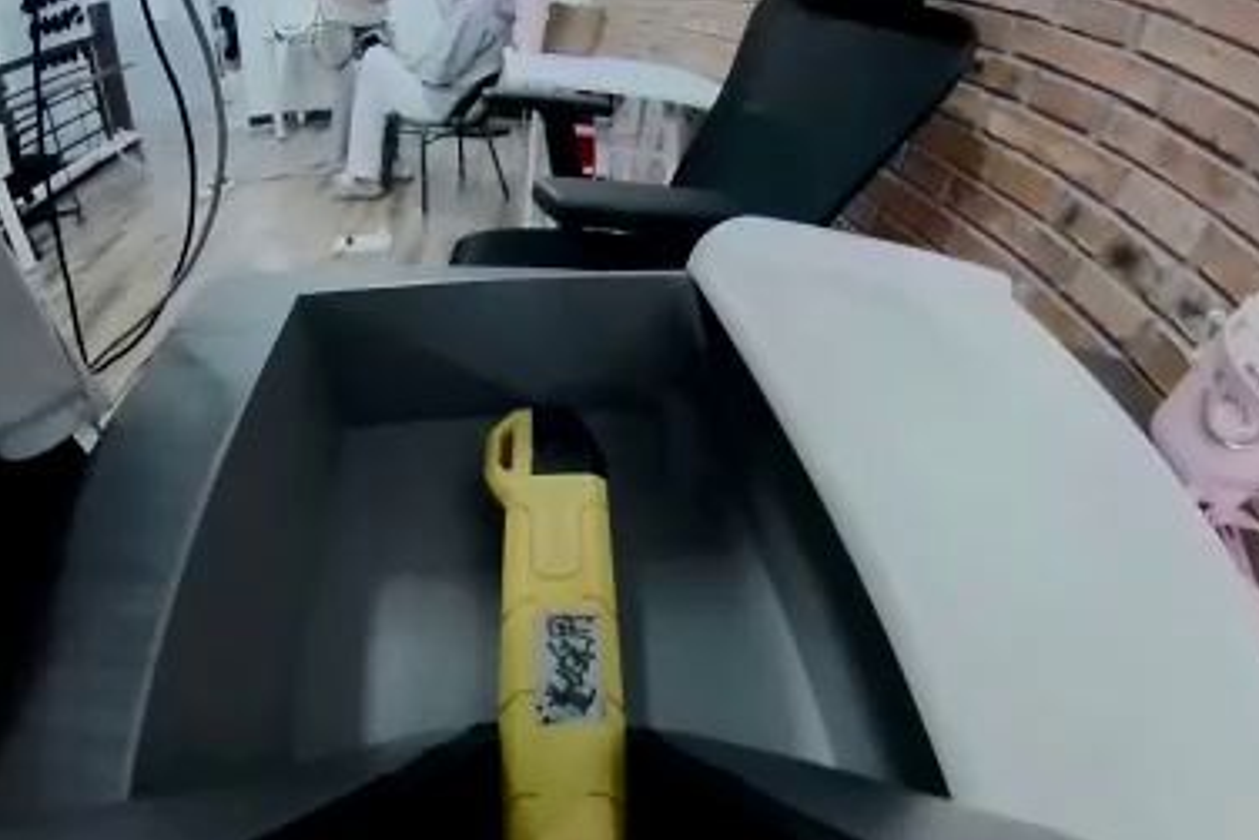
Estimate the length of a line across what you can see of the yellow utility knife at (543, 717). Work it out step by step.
Actual size ≈ 2.8 cm
Edges: (498, 719), (625, 714)
Apparent size = √((625 − 498)² + (719 − 714)²) = 127 px
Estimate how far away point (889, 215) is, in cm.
68.9
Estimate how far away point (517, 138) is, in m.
2.69
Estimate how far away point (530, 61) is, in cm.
102.1
